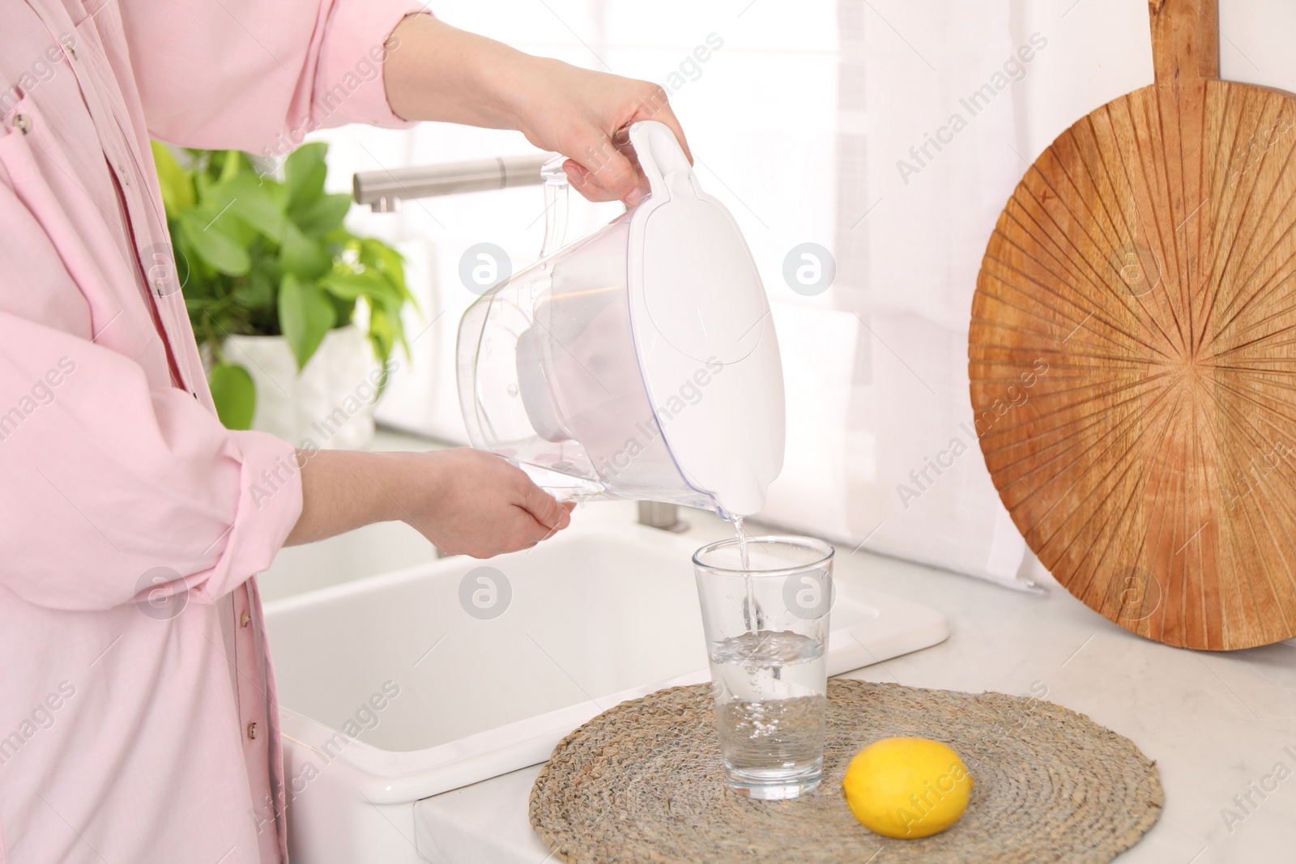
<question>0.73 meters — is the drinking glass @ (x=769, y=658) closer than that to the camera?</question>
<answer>No.</answer>
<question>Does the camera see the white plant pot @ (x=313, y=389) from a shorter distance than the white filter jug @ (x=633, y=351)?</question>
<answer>No.</answer>
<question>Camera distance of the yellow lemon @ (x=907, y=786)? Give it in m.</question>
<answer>1.03 meters.</answer>
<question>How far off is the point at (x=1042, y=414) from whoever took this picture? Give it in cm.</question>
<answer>134 centimeters.</answer>
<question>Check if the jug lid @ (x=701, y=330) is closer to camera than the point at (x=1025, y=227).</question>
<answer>Yes.</answer>
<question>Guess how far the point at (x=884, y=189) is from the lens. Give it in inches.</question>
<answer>58 inches.</answer>
